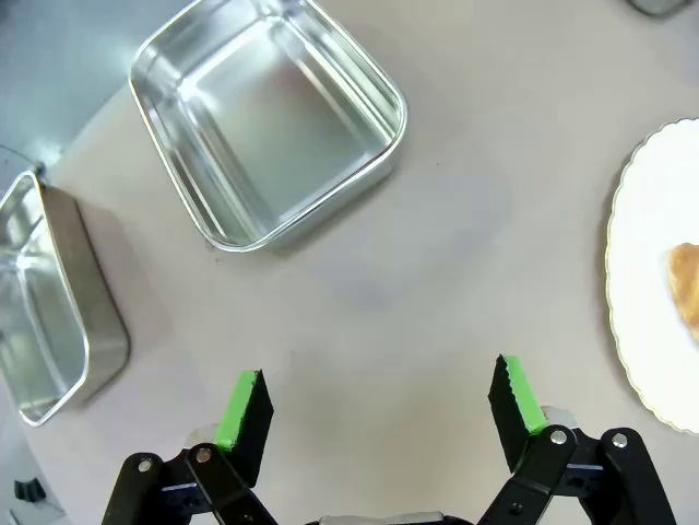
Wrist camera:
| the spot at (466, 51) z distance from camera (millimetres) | 239 |
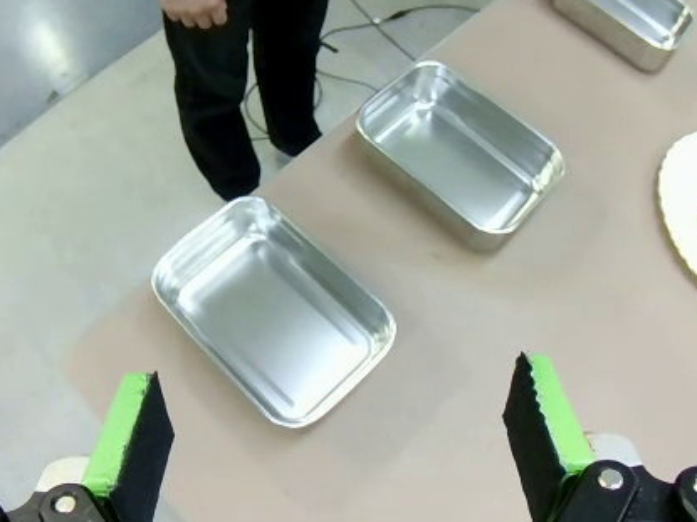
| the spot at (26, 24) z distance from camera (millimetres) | 1843 |
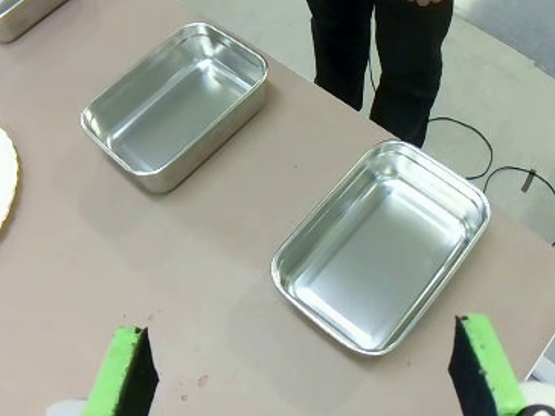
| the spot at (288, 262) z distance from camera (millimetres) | 488 |
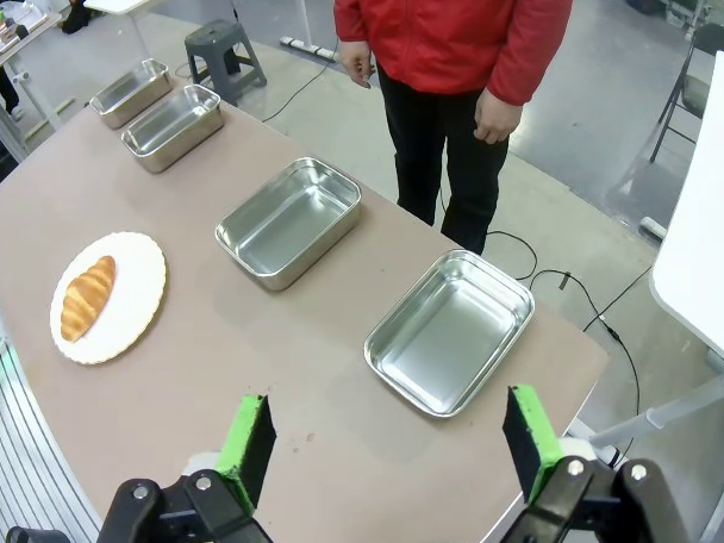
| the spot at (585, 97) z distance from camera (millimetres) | 2087 |
